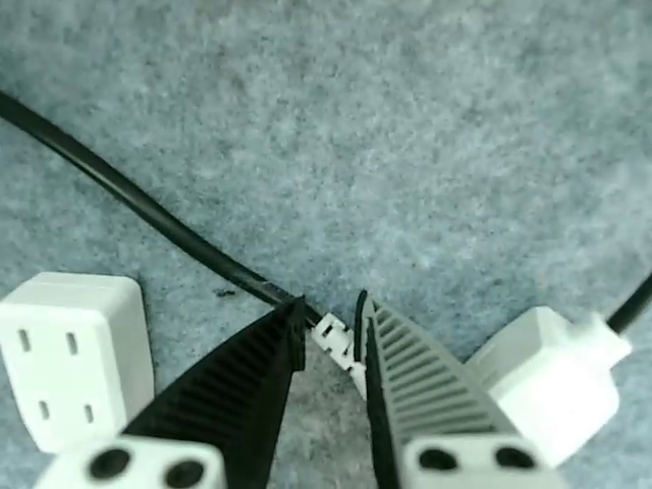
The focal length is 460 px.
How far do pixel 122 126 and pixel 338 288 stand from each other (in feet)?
0.216

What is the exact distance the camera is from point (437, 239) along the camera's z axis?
11.6 centimetres

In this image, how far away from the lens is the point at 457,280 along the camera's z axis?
0.396 ft

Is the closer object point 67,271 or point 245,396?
point 245,396

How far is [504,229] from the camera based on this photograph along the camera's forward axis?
0.376ft

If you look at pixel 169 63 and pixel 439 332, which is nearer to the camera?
pixel 169 63

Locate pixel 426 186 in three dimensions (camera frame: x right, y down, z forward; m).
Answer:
(0.026, -0.013, 0.111)

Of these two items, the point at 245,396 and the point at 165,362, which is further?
the point at 165,362

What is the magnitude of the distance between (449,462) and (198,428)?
0.145 feet

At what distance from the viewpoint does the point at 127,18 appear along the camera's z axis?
99mm

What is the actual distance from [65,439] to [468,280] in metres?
0.113

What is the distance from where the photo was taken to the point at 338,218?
11.5cm

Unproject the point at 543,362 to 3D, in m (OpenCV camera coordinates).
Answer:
(0.048, 0.026, 0.100)

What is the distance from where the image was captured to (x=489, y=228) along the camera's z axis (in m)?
0.115

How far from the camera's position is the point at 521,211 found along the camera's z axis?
0.370ft

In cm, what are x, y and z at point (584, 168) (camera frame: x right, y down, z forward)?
(6.2, -1.7, 10.8)

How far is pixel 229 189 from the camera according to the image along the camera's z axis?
0.114m

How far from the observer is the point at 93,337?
0.358 feet

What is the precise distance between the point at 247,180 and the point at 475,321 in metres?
0.071

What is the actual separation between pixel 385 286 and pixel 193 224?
0.052 m

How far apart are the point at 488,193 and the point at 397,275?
0.099 ft
